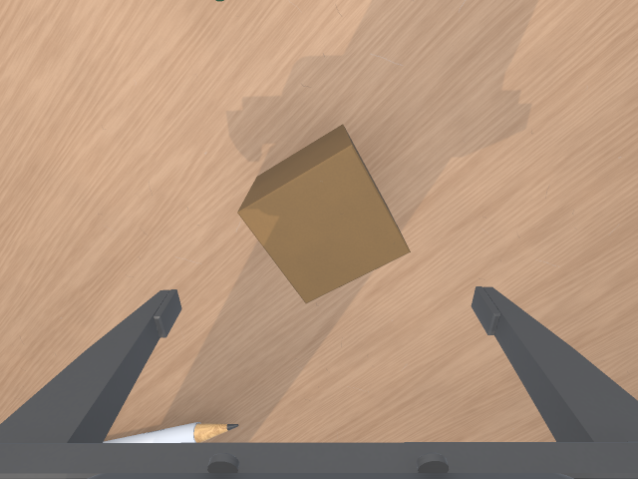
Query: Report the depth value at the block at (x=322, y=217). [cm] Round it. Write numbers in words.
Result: fifteen centimetres
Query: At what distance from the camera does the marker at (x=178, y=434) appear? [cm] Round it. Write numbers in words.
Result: twenty-seven centimetres
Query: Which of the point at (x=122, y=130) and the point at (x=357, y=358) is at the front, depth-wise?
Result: the point at (x=122, y=130)
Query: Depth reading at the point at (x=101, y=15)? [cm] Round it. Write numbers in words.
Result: sixteen centimetres
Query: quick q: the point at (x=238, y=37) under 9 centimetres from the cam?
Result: no
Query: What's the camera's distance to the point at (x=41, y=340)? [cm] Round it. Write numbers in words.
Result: twenty-four centimetres
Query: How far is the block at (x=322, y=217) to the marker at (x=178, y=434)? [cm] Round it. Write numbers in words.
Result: twenty-three centimetres
